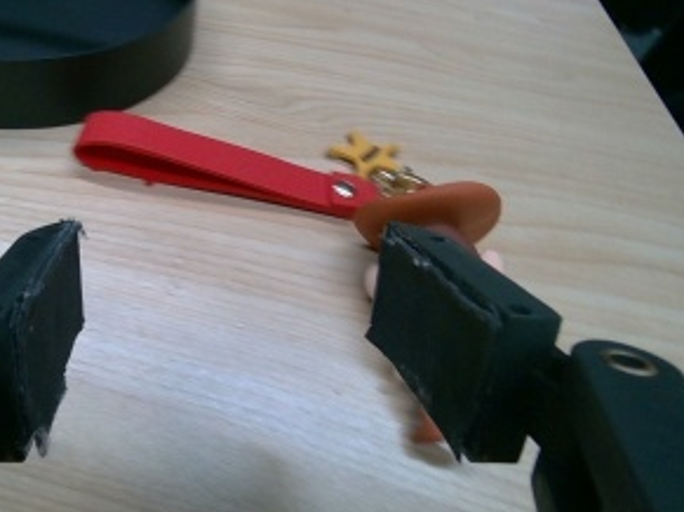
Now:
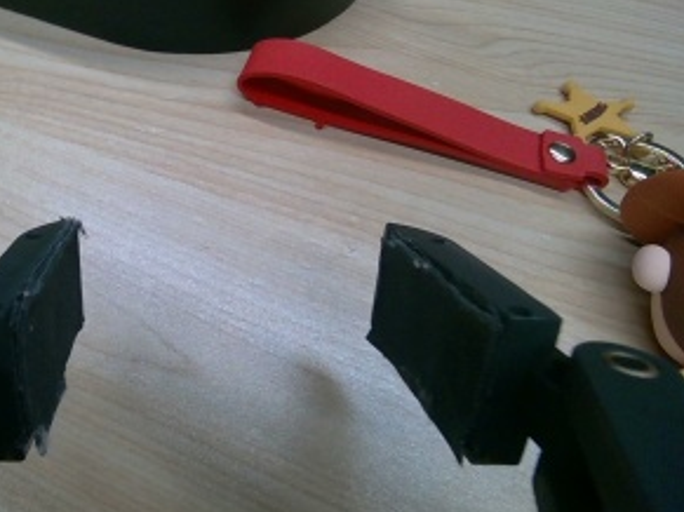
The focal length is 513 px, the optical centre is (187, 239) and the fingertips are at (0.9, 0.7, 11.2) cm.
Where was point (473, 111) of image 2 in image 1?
[275, 160]
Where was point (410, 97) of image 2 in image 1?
[224, 153]
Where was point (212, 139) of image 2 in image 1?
[53, 204]
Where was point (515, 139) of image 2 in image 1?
[309, 181]
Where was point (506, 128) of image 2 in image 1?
[302, 172]
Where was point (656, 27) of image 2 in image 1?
[416, 84]
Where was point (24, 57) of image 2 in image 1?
out of view
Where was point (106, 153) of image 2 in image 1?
out of view
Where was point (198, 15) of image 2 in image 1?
[34, 95]
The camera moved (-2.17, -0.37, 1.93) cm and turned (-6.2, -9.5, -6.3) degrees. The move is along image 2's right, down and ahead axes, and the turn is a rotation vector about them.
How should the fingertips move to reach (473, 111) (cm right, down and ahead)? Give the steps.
Match in image 1: (275, 160)
Lens distortion: small
With the camera's turn undone = (275, 160) rotated by (6.2, 9.5, 6.3) degrees = (381, 113)
Parallax in x = 381 - 473 = -92 px
Pixels from centre = 381 - 187 = 194 px
Depth = (focal length · move right - pixels from centre · move ahead) / parallax = (513 · (-2.17) - 194 · 1.93) / (-92) = (-1113.21 - 374.42) / (-92) = -1487.63 / (-92) = 16.2 cm
Right of the camera = (x - centre x) · depth / focal length = (473 - 187) · 16.2 / 513 = 9.0 cm
Down from the camera = (y - centre y) · depth / focal length = (111 - 239) · 16.2 / 513 = -4.0 cm
From the fingertips = (right, down, depth) - fingertips = (9.0, -4.0, 16.2) - (0.9, 0.7, 11.2) = (8.1, -4.7, 5.0) cm
Between the fingers? no
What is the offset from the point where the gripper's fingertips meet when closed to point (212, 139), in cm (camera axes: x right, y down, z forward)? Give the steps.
Match in image 1: (53, 204)
Lens distortion: small
With the camera's turn undone = (53, 204) rotated by (6.2, 9.5, 6.3) degrees = (147, 140)
Parallax in x = 147 - 212 = -65 px
Pixels from centre = 147 - 187 = -40 px
Depth = (focal length · move right - pixels from centre · move ahead) / parallax = (513 · (-2.17) - (-40) · 1.93) / (-65) = (-1113.21 - (-77.2)) / (-65) = -1036.01 / (-65) = 15.9 cm
Right of the camera = (x - centre x) · depth / focal length = (212 - 187) · 15.9 / 513 = 0.8 cm
Down from the camera = (y - centre y) · depth / focal length = (139 - 239) · 15.9 / 513 = -3.1 cm
From the fingertips = (right, down, depth) - fingertips = (0.8, -3.1, 15.9) - (0.9, 0.7, 11.2) = (-0.1, -3.8, 4.7) cm
Between the fingers? no
